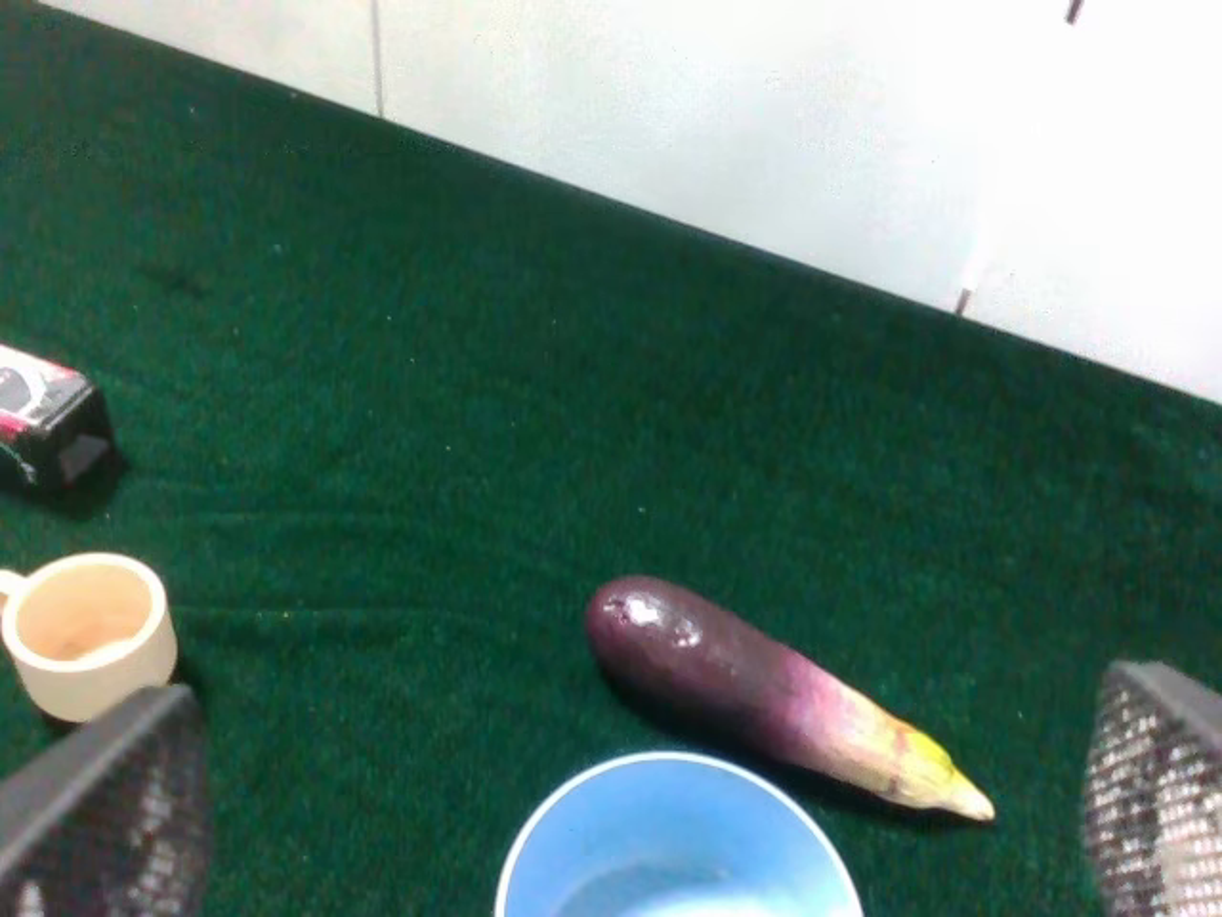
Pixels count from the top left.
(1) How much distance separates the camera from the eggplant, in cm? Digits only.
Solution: 44.6
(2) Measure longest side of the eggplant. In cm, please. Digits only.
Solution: 17.5
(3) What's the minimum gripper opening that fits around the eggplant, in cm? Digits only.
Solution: 4.1
